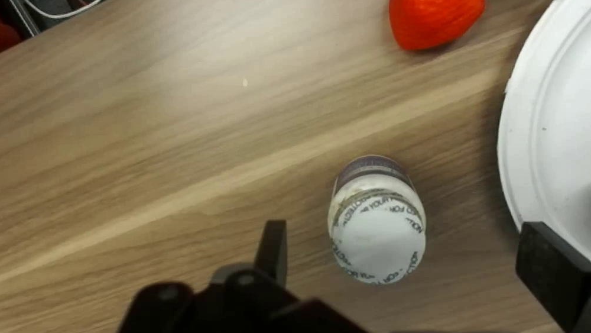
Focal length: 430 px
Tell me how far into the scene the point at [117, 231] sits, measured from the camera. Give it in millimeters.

Approximately 290 mm

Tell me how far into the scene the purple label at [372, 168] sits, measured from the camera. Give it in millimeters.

Approximately 218 mm

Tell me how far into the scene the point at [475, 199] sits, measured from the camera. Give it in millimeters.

Approximately 251 mm

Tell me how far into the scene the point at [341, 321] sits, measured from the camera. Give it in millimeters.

Approximately 90 mm

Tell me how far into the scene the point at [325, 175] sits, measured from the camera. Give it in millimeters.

Approximately 262 mm

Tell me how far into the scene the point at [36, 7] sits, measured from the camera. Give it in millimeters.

Approximately 1388 mm

